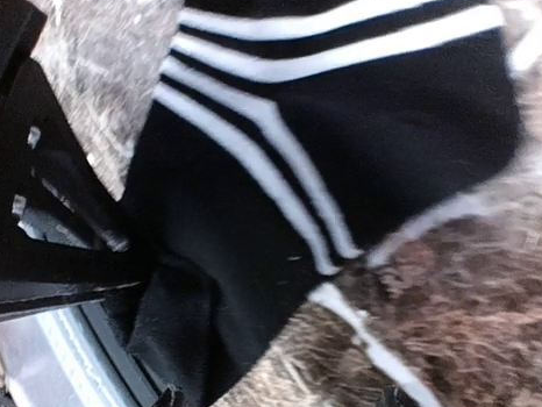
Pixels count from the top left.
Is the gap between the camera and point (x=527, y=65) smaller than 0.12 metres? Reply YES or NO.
YES
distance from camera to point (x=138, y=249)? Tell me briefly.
Close to 0.129 metres.
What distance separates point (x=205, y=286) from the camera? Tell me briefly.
0.121 metres from the camera.
